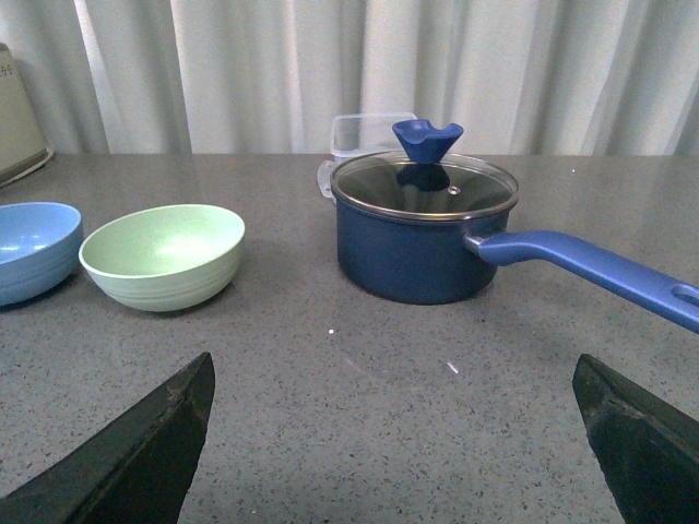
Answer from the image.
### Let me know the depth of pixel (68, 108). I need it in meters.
Maybe 0.770m.

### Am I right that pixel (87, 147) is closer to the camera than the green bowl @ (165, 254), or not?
nope

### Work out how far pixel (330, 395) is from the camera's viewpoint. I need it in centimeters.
The depth is 29.6cm.

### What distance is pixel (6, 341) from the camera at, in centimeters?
Looks like 34.6cm.

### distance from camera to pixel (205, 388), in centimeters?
Around 9.5cm.

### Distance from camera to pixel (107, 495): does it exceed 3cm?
yep

